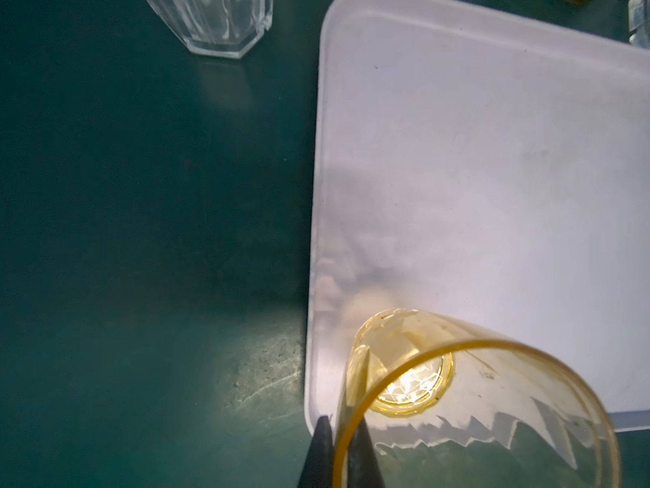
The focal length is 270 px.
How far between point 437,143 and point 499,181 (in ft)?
0.179

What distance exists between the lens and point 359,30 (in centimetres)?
17.0

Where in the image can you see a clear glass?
(222, 25)

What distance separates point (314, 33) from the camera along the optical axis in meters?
0.171

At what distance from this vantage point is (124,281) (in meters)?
0.163

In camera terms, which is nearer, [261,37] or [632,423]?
[261,37]

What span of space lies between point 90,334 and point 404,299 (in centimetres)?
19.3

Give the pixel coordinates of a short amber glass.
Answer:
[478,392]

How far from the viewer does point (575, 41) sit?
192 mm

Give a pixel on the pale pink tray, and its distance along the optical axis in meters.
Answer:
(521, 189), 0.195 meters

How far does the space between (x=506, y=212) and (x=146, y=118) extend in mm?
239

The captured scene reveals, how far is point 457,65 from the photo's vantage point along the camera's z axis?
0.598 ft

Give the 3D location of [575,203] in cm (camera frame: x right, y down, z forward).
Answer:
(19.3, -2.9, 20.3)

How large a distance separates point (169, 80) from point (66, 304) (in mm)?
131

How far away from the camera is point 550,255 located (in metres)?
0.202

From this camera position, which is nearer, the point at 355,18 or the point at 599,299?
the point at 355,18

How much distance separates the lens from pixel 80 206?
0.158m

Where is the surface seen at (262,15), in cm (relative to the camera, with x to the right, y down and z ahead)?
(-3.3, -11.6, 15.6)

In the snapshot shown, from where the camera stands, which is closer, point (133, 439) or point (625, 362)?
point (133, 439)

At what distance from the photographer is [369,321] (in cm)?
18.3
